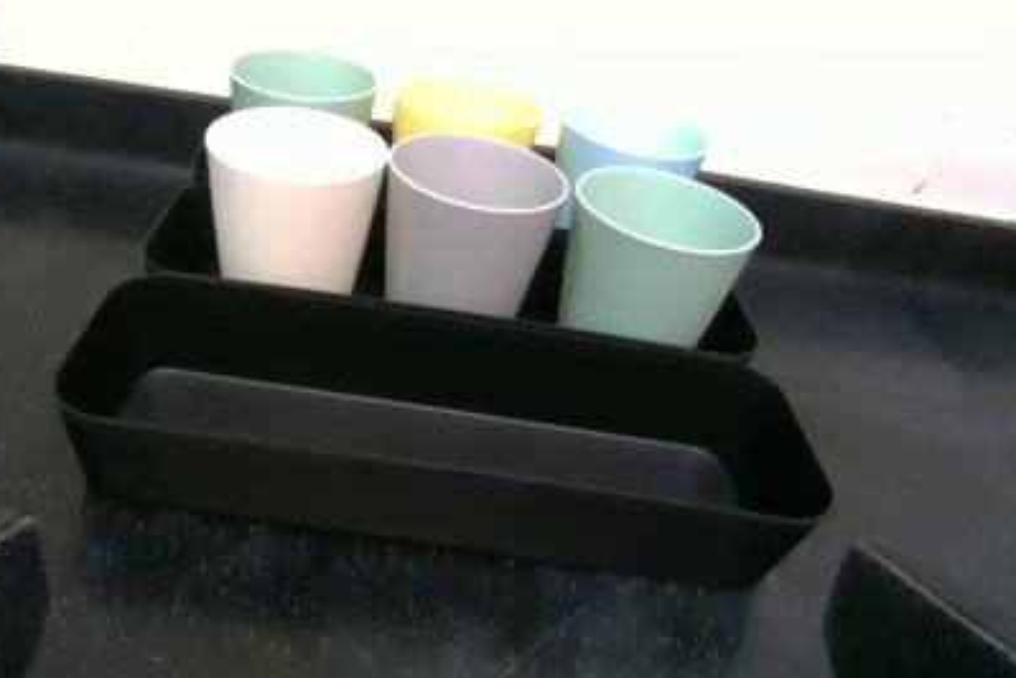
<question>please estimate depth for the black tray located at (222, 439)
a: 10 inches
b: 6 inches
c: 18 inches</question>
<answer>a</answer>
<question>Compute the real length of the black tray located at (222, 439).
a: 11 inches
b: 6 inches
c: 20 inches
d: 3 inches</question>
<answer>a</answer>
